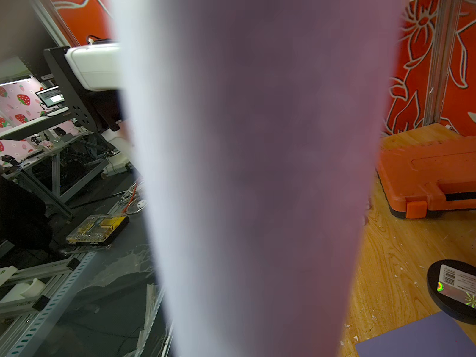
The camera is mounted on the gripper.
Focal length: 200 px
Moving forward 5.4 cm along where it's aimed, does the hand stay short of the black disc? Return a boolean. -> True
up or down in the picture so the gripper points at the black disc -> down
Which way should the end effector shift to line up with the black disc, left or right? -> right
